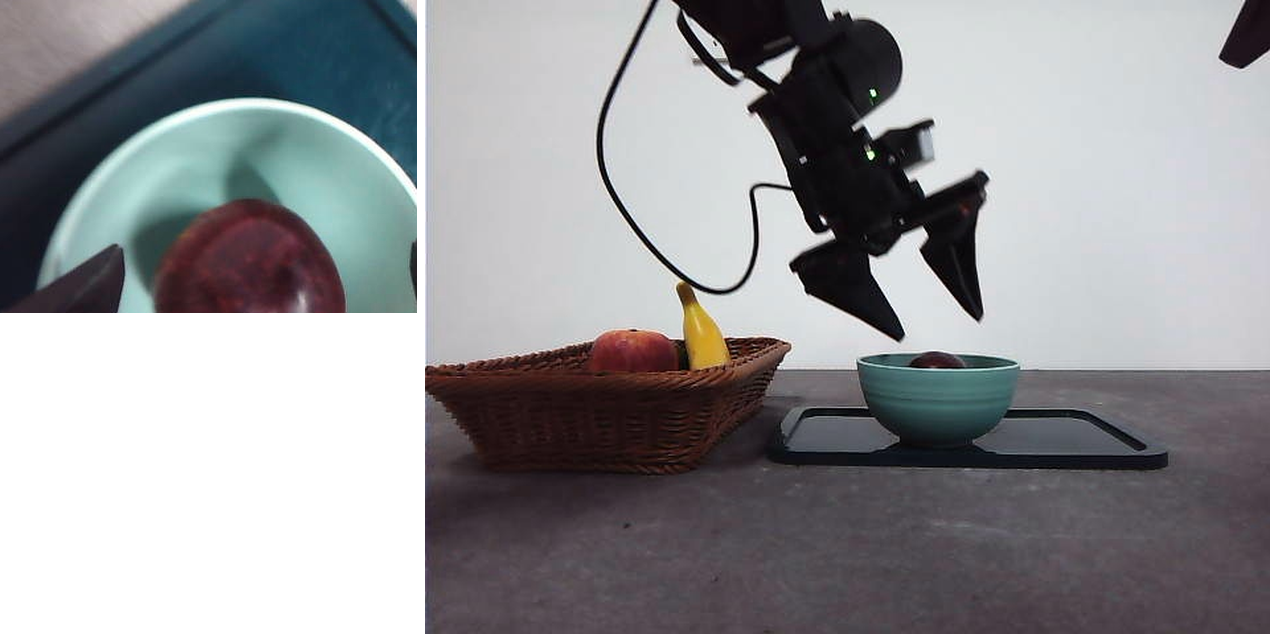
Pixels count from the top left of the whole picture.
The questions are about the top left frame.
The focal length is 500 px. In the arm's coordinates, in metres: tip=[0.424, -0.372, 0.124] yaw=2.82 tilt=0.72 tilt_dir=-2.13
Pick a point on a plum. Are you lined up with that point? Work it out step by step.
Plum: pixel (248, 298)
Going straight down, the gripper lands at: (253, 266)
Gap right in the image ≈ -0.002 m
Gap up in the image ≈ -0.009 m
Image right, in the arm's axes = (cos(yaw), sin(yaw)) = (cos(2.82), sin(2.82)) = (-0.949, 0.316)
Image up, in the arm's axes = (-sin(yaw), cos(yaw)) = (-0.316, -0.949)
Move = gap right × image right + gap up × image up = -0.002 × (-0.949, 0.316) + (-0.009) × (-0.316, -0.949) = (0.005, 0.008) m
Goal = tip + move = (0.424, -0.372) + (0.005, 0.008) = (0.429, -0.364) m
Distance to move = √(0.005² + 0.008²) = 0.009 m
Lined up (within 0.02 m)? 0.009 < 0.02, so yes
